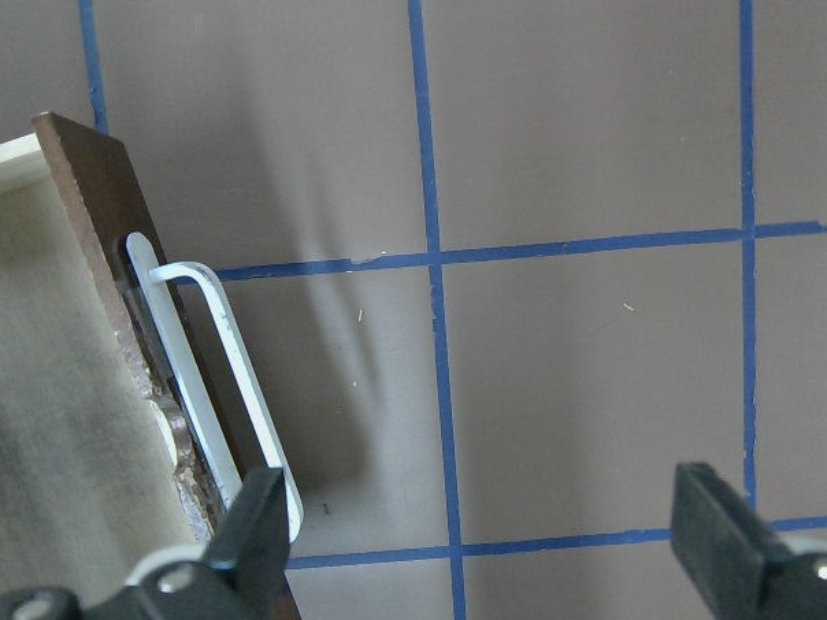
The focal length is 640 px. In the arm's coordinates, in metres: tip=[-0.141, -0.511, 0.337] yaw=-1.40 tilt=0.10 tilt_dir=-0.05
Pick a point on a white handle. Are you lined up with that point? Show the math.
White handle: at (152, 274)
Going straight down, the gripper lands at: (449, 329)
Gap right in the picture ≈ -0.154 m
Gap up in the picture ≈ 0.049 m
Picture right, in the arm's axes = (cos(yaw), sin(yaw)) = (cos(-1.40), sin(-1.40)) = (0.170, -0.985)
Picture up, in the arm's axes = (-sin(yaw), cos(yaw)) = (0.985, 0.170)
Move = gap right × picture right + gap up × picture up = -0.154 × (0.170, -0.985) + 0.049 × (0.985, 0.170) = (0.022, 0.160) m
Goal = tip + move = (-0.141, -0.511) + (0.022, 0.160) = (-0.119, -0.351) m
Length of the move = √(0.022² + 0.160²) = 0.162 m
Lined up (within 0.02 m)? 0.162 ≥ 0.02, so no
